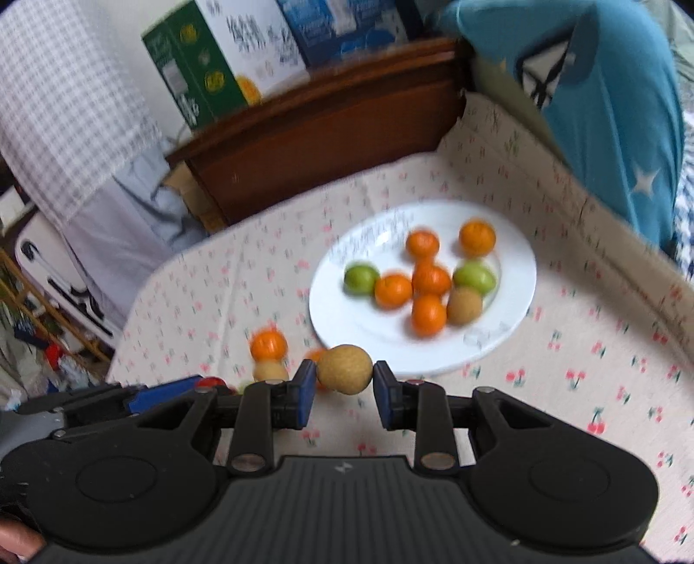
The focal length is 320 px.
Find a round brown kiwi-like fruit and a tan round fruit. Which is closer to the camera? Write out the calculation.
Round brown kiwi-like fruit: at (463, 308), depth ~ 21.8 cm
Tan round fruit: at (345, 367), depth ~ 14.0 cm
Depths: 14.0 < 21.8
Closer: tan round fruit
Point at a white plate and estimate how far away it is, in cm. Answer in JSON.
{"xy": [341, 318], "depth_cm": 27.6}
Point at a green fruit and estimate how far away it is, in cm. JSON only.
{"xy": [473, 275], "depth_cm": 23.1}
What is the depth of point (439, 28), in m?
0.38
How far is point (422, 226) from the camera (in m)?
0.32
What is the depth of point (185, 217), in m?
0.68
